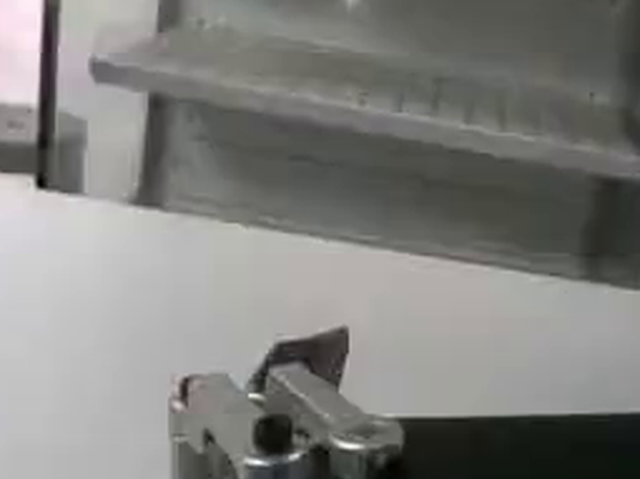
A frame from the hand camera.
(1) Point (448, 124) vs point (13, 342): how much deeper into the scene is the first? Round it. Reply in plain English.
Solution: Point (448, 124) is farther from the camera than point (13, 342) by 3 ft.
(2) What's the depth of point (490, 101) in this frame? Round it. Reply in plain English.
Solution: From the viewpoint of this photo, point (490, 101) is 5 ft away.
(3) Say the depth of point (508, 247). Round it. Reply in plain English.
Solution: In camera coordinates, point (508, 247) has a depth of 6 ft.
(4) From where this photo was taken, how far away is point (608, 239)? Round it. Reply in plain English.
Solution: Point (608, 239) sits 5 ft from the camera.
